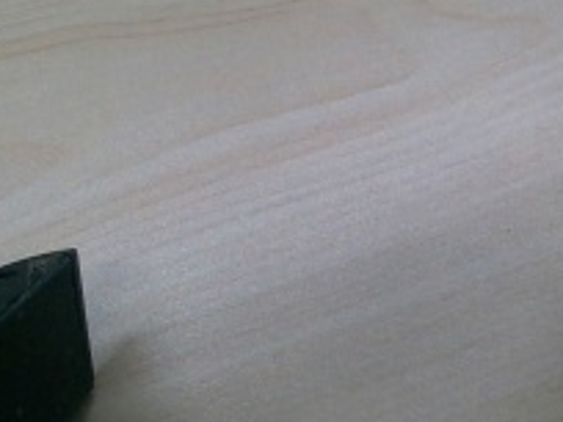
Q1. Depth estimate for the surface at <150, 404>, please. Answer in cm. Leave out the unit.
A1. 9.6

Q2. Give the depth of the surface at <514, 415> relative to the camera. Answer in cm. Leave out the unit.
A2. 9.0

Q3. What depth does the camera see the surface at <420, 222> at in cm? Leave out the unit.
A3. 10.8

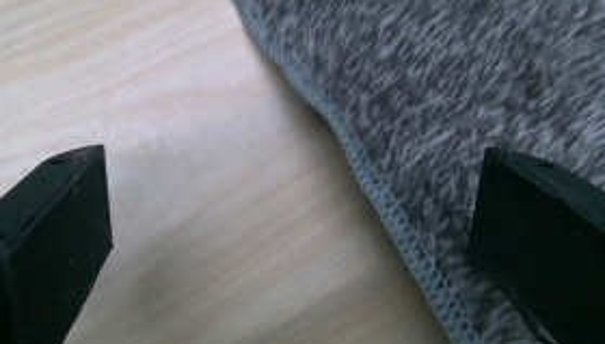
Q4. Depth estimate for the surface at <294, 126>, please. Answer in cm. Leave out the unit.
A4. 12.8

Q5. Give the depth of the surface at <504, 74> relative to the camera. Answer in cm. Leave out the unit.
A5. 12.3

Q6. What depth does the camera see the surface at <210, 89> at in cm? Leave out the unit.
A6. 12.8

